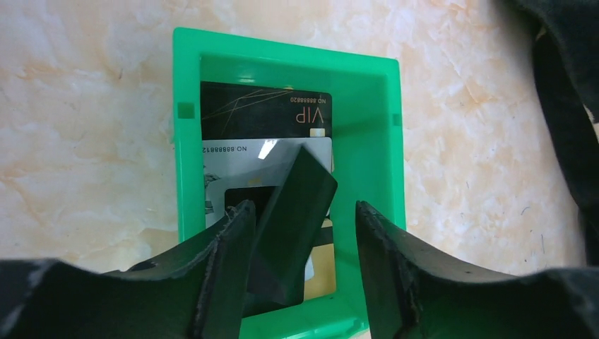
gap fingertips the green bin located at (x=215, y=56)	0.082 m
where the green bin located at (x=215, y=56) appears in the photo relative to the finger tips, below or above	above
